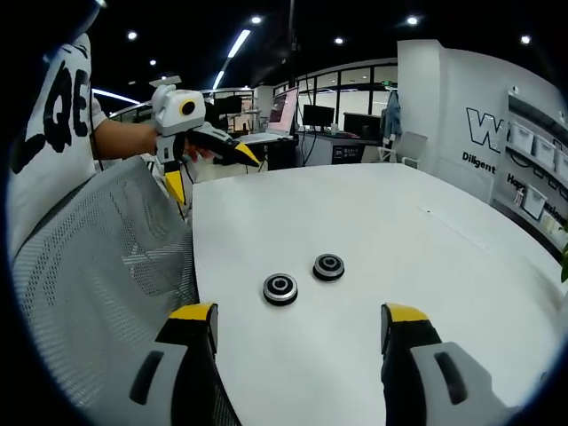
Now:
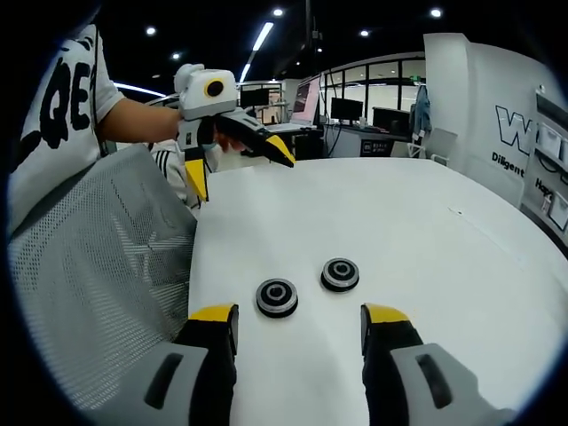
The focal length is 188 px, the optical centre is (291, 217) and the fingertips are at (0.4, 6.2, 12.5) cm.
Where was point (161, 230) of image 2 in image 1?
[159, 238]
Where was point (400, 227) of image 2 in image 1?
[376, 227]
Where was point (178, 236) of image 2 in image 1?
[175, 243]
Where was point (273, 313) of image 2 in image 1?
[279, 301]
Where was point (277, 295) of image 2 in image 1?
[281, 287]
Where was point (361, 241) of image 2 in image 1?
[343, 240]
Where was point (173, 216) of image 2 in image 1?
[170, 225]
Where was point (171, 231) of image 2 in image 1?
[168, 239]
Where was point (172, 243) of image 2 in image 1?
[170, 250]
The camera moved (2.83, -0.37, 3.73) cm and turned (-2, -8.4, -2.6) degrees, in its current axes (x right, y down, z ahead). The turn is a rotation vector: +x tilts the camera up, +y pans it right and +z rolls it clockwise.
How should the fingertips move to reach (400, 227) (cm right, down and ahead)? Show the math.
Match in image 1: (376, 227)
Lens distortion: too large to triangulate
Depth ≈ 30.3 cm
Right of the camera ≈ 19.9 cm
Down from the camera ≈ 1.8 cm
From the fingertips = (right, down, depth) - fingertips = (19.9, 1.8, 30.3) - (0.4, 6.2, 12.5) = (19.5, -4.4, 17.8) cm
Between the fingers? no
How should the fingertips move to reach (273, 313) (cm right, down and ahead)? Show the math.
Match in image 1: (279, 301)
Lens distortion: small
Without the rotation = (279, 301) rotated by (2, 8.4, 2.6) degrees = (303, 293)
Shift in x = 303 - 273 = 30 px
Pixels from centre = 303 - 291 = 12 px
Depth = (focal length * move right - pixels from centre * move ahead) / shift = (188 * 2.83 - 12 * 3.73) / 30 = (532.04 - 44.76) / 30 = 487.28 / 30 = 16.2 cm
Right of the camera ≈ -1.7 cm
Down from the camera ≈ 9.1 cm
From the fingertips = (right, down, depth) - fingertips = (-1.7, 9.1, 16.2) - (0.4, 6.2, 12.5) = (-2.1, 2.9, 3.7) cm
Between the fingers? no
